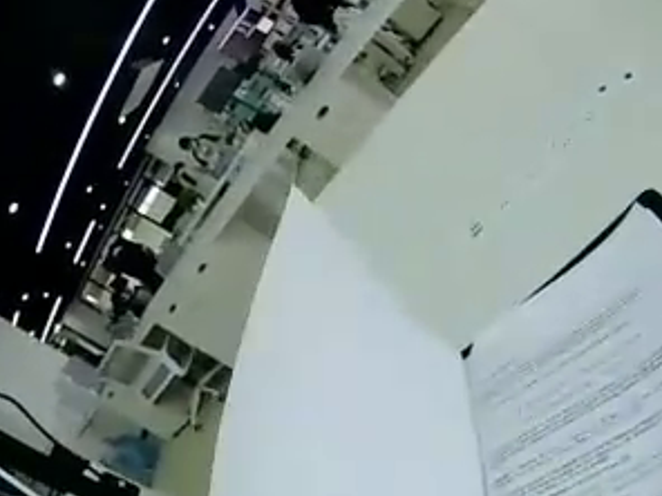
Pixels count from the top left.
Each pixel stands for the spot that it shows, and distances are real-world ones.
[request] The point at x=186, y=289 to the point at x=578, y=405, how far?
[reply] Around 262 cm
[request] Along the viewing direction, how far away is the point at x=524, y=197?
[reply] Around 42 cm
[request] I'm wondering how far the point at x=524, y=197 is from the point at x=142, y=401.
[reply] Around 328 cm
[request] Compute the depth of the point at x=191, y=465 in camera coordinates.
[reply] Around 272 cm
